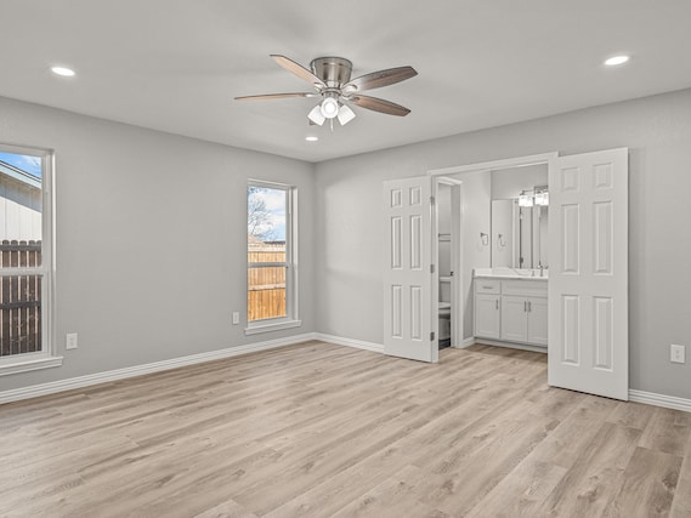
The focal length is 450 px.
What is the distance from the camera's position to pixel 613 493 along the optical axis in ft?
7.46

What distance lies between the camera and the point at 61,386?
12.7 ft

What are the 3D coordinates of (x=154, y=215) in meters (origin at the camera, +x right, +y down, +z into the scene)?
(-1.94, -0.45, 4.54)

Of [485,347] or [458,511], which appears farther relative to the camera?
[485,347]

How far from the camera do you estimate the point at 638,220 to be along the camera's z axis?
3.66 m

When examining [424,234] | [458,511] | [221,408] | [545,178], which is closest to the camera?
[458,511]

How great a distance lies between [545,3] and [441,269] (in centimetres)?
414

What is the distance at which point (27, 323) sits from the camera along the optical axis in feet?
12.7

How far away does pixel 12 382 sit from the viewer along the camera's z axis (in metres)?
3.63

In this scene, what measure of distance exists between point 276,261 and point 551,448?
399 centimetres

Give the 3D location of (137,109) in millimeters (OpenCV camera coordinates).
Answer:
(-1819, -1308, 3902)

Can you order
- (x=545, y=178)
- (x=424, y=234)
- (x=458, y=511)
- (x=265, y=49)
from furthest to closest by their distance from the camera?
1. (x=545, y=178)
2. (x=424, y=234)
3. (x=265, y=49)
4. (x=458, y=511)

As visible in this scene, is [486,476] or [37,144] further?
[37,144]

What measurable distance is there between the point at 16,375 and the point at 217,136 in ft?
9.43

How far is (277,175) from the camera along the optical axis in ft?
18.9

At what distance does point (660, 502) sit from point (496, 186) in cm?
480

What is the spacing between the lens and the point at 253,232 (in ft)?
18.5

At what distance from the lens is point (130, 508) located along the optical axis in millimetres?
2111

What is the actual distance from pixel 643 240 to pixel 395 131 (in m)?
2.45

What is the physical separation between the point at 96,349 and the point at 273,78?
2.93 metres

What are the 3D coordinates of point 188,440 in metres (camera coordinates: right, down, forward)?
(-1.01, 1.18, 2.88)

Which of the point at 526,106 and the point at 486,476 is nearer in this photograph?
the point at 486,476

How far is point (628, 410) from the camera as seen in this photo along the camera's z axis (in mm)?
3441
